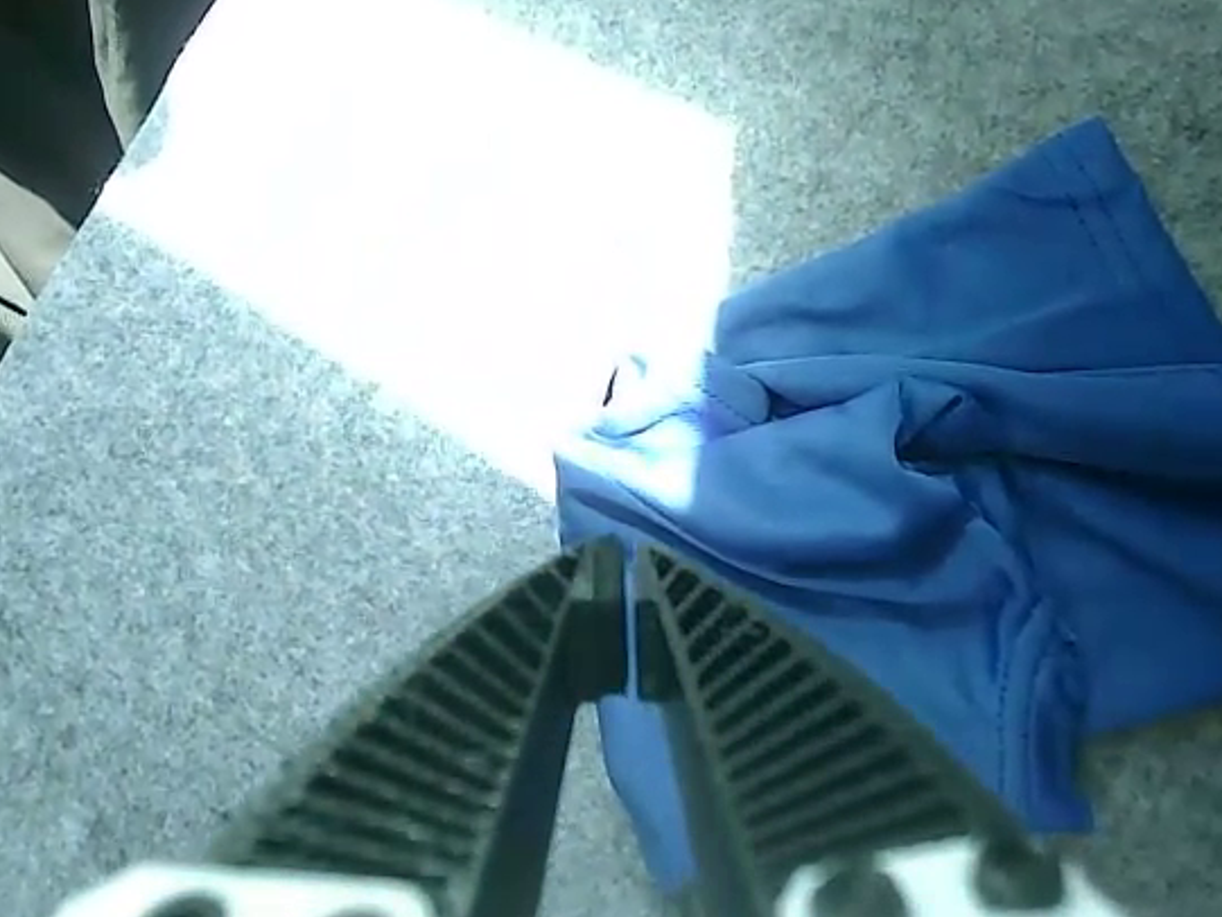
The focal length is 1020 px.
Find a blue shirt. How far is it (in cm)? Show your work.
Pixel: (1022, 468)
Edge pixels: (831, 251), (1090, 735)
Size in pixels = √((1090 − 831)² + (735 − 251)²) = 549 px
Physical size ≈ 15.2 cm
Distance = focal length × physical size ÷ size in pixels = 1020 × 15.2 ÷ 549 = 28.2 cm
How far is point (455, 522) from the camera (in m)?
0.323
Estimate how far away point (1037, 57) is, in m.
0.310
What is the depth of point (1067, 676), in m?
0.267
